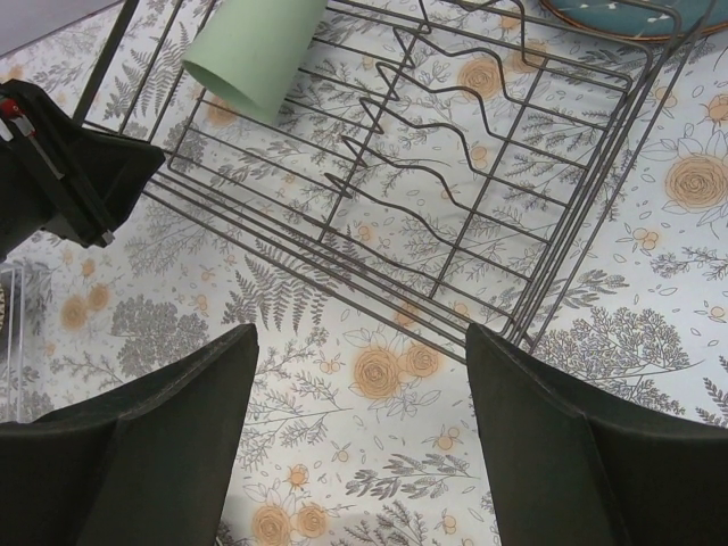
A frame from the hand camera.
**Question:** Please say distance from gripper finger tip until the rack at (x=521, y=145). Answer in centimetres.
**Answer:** Approx. 25.1 cm.

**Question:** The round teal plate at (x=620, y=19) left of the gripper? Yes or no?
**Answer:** No.

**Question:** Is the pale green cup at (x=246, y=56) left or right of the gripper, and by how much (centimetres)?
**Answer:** 9.3 cm to the left.

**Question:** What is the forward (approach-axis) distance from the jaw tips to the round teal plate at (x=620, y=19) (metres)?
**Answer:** Approx. 0.271 m.

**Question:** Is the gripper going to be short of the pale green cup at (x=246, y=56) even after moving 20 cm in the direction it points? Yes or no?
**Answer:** Yes.

